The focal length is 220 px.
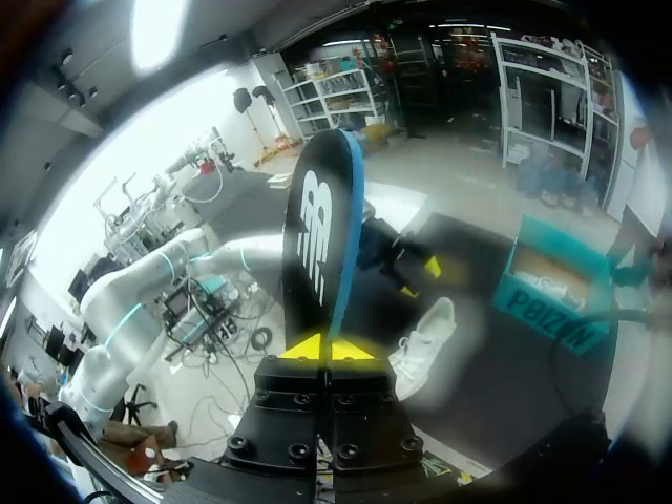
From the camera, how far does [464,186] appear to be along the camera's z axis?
2095 mm

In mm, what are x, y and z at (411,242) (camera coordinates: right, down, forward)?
(164, -25, 426)

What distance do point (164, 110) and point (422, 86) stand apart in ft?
18.11

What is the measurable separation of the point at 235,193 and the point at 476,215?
2262 millimetres

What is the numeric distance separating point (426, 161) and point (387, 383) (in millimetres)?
3216

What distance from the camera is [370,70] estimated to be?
8.053 feet

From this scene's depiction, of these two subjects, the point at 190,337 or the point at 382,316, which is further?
the point at 190,337

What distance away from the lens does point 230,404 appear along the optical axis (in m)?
1.27

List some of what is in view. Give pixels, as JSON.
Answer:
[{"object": "insole", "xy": [320, 242]}]

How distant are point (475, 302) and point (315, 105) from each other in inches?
200.06

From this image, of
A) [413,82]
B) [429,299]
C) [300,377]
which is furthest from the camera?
[413,82]

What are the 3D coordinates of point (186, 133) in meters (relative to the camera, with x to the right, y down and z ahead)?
(-2.710, -2.286, 3.092)

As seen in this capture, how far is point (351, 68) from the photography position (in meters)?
2.59

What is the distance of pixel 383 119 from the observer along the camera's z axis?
3086 millimetres

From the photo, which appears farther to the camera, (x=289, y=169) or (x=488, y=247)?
(x=289, y=169)

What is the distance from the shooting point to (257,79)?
3578 mm

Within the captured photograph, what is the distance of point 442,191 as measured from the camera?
7.083ft

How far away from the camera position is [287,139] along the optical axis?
470.2 centimetres
